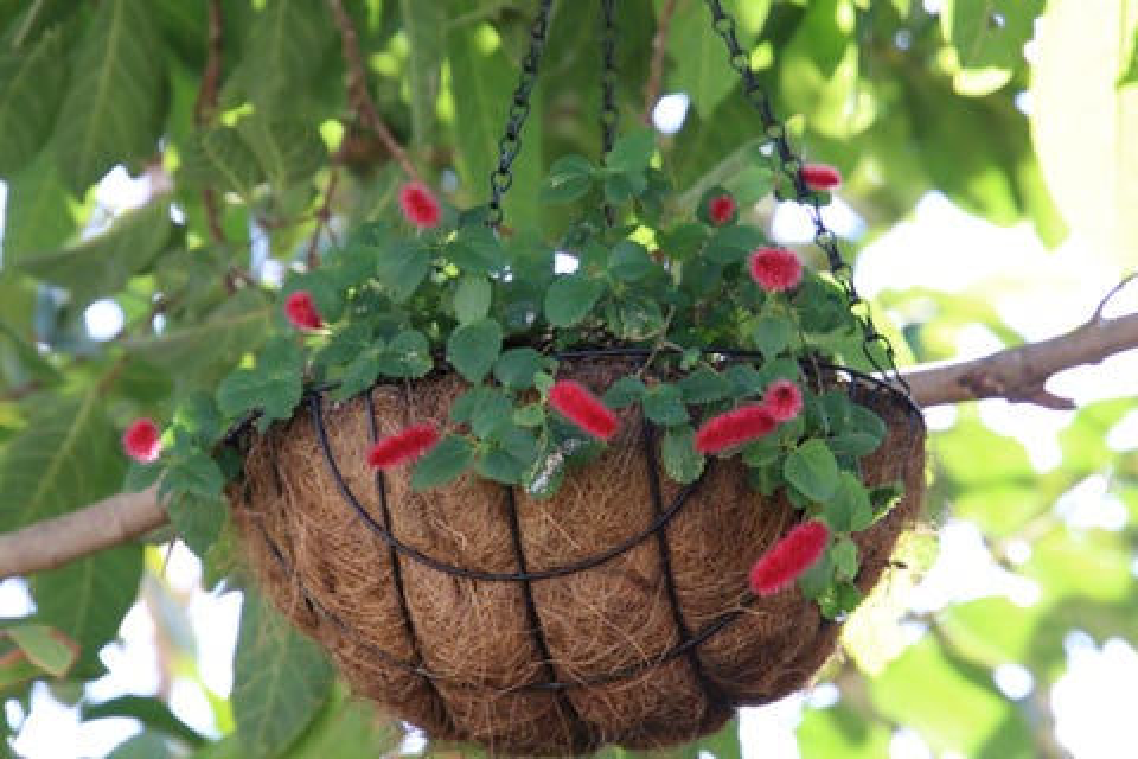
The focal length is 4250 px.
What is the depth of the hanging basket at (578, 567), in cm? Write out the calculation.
Endpoints: (229, 494), (919, 511)
Actual size ≈ 31.9 cm
Apparent size = √((919 − 229)² + (511 − 494)²) = 690 px
Distance from the camera = focal length × actual size / apparent size = 4250 × 31.9 / 690 = 196.5 cm
